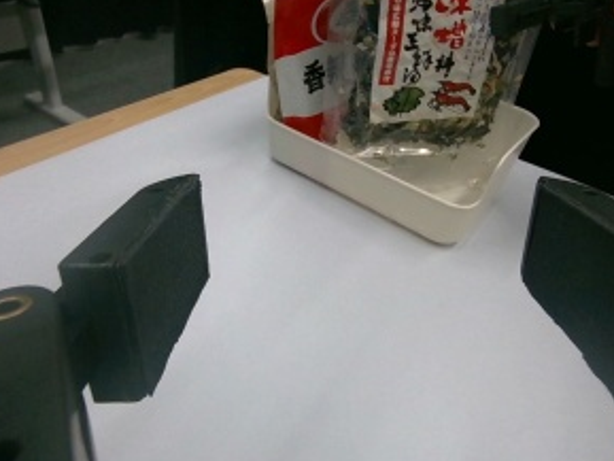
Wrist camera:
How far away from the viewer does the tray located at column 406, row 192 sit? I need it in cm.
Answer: 38.4 centimetres or so.
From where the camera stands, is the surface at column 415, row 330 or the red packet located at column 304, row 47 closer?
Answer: That would be the surface at column 415, row 330.
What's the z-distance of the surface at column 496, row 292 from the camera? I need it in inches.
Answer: Roughly 14.3 inches from the viewpoint.
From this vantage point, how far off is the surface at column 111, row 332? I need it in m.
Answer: About 0.076 metres from the camera.
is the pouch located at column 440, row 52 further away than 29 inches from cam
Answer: No
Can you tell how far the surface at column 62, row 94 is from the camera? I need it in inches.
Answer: About 76.3 inches from the camera.
